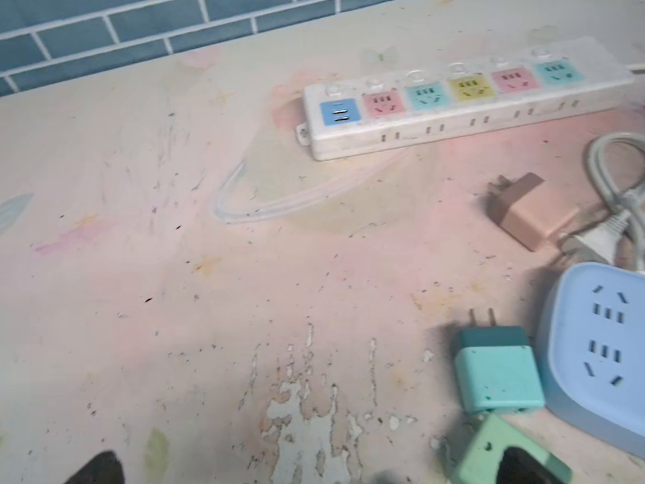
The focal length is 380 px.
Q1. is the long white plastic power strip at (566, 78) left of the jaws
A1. Nope

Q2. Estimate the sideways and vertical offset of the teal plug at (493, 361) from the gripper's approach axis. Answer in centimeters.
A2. 10.9 cm to the right, then 7.5 cm down

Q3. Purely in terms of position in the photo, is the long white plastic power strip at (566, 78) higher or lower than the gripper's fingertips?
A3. Higher

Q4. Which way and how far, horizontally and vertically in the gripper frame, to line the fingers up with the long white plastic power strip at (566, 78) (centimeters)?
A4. 23.6 cm to the right, then 5.1 cm up

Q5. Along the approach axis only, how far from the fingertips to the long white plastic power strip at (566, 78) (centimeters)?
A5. 31.1 cm

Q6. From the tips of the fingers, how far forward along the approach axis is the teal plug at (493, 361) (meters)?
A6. 0.108 m

